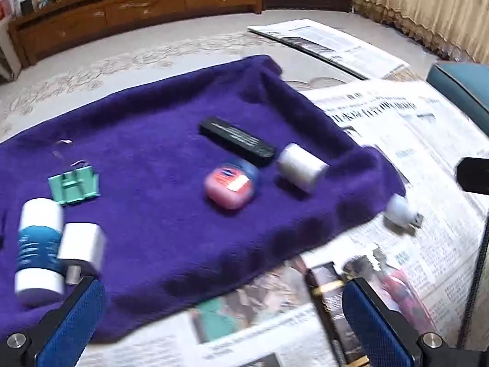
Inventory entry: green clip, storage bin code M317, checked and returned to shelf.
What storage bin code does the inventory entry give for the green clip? The storage bin code is M317.
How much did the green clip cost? The photo can't tell us what the green clip cost.
Could you tell me how far apart the black bar at (236,136) and the white cylinder at (299,165) really are in metres? Use a full sentence. As the crow flies, the black bar at (236,136) to the white cylinder at (299,165) is 0.069 metres.
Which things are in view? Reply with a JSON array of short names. ["purple cloth", "green clip", "white bottle with a blue band", "white block", "black bar-shaped object", "pink and blue rounded object", "white cylinder", "newspapers", "patterned floor", "wooden furniture", "gripper fingers"]
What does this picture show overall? A gripper's view of a purple cloth laid over newspapers on the floor, with various small items scattered on and around it.
